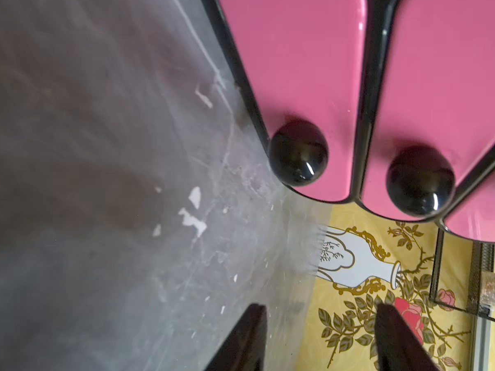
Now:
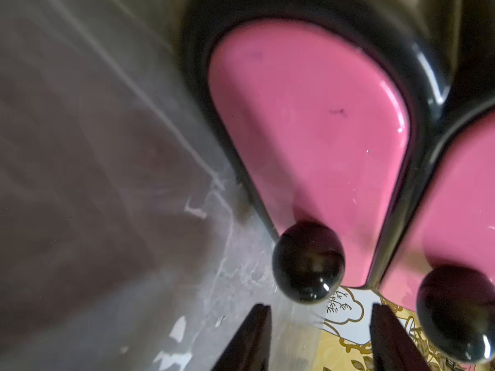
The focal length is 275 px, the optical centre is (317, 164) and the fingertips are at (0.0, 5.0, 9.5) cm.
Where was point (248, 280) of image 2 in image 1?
[248, 185]
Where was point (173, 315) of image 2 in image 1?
[190, 182]
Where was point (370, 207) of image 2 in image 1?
[346, 94]
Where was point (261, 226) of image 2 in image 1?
[256, 138]
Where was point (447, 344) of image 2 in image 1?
[409, 203]
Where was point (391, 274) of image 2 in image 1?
[368, 174]
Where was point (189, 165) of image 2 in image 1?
[197, 53]
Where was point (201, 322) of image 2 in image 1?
[212, 201]
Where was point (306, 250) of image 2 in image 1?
[295, 140]
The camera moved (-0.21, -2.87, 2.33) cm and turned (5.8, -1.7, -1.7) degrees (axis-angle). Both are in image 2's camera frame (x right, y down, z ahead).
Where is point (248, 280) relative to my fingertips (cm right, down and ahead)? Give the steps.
Match in image 1: (248, 185)
Lens distortion: small, but non-square pixels can throw off triangulation
Depth by eye ≈ 14.1 cm
Right of the camera ≈ -3.5 cm
Down from the camera ≈ 5.6 cm
Offset = (right, down, depth) − fingertips = (-3.5, 5.6, 14.1) − (0.0, 5.0, 9.5) = (-3.5, 0.6, 4.6) cm
Between the fingers? no
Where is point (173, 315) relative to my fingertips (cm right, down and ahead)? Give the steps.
Match in image 1: (190, 182)
Lens distortion: small
Corrected for the turn = (190, 182) rotated by (-5.8, 1.7, 1.7) degrees = (198, 206)
Parallax in y = 206 − 315 = -109 px
Pixels from centre = 206 − 164 = 42 px
Depth = (focal length × move down − pixels from centre × move ahead) / parallax = (275 × (-2.87) − 42 × 2.33) / (-109) = (-789.25 − 97.86) / (-109) = -887.11 / (-109) = 8.1 cm
Right of the camera ≈ -4.3 cm
Down from the camera ≈ 4.2 cm
Offset = (right, down, depth) − fingertips = (-4.3, 4.2, 8.1) − (0.0, 5.0, 9.5) = (-4.3, -0.8, -1.4) cm
Between the fingers? maybe
